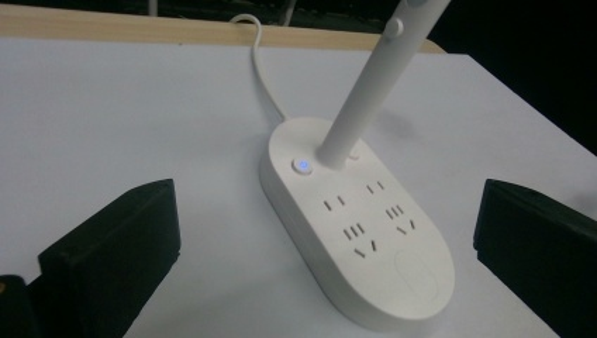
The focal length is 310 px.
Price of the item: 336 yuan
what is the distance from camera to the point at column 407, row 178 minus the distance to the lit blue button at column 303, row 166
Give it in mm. 85
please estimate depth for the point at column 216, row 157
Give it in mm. 249
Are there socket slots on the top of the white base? Yes, there are.
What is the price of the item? The item's price is 336 yuan.
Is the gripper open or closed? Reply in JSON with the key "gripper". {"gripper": "open"}
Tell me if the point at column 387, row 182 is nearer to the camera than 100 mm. Nope.
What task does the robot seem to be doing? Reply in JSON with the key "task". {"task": "reaching toward a white power strip with a post, perhaps to press its button or pick it up"}
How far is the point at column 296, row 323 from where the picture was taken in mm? 186
